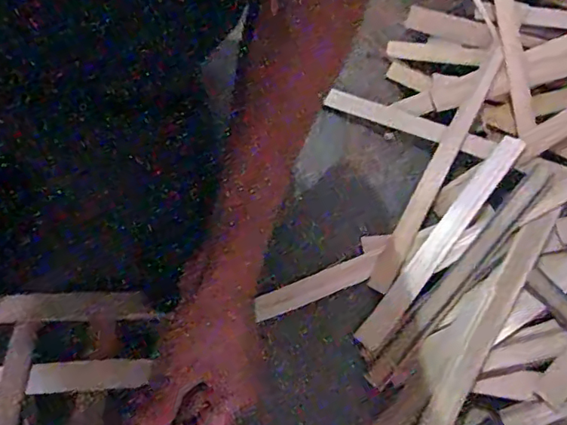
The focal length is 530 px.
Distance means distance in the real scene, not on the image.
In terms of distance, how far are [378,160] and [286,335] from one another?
0.577 feet

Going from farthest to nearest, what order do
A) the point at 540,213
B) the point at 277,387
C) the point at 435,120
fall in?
the point at 435,120
the point at 540,213
the point at 277,387

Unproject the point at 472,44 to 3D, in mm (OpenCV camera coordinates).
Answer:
(189, -167, 528)

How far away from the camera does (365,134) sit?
48.5 centimetres

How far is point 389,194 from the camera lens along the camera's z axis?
46.9 cm

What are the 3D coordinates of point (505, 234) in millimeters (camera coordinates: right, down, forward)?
(187, 19, 445)

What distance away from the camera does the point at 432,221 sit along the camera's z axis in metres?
0.459

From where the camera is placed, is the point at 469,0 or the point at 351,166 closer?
the point at 351,166

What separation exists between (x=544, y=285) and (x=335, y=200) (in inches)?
7.12

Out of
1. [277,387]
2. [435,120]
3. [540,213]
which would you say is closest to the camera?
[277,387]

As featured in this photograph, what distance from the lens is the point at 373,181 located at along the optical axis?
47.3cm

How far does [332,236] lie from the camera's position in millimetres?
457

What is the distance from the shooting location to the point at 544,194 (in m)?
0.451

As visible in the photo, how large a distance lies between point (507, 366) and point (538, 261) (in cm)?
9.0

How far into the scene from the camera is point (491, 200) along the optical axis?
1.522 ft

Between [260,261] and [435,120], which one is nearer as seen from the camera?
[260,261]

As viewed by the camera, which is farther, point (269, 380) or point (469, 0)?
point (469, 0)

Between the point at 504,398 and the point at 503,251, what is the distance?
0.386ft

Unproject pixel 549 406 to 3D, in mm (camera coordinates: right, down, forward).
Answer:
(190, 139, 377)

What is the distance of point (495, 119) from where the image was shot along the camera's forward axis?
0.491 meters

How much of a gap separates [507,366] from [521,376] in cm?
1.1

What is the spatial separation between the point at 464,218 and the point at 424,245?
4.3 centimetres

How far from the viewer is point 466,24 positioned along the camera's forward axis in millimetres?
537
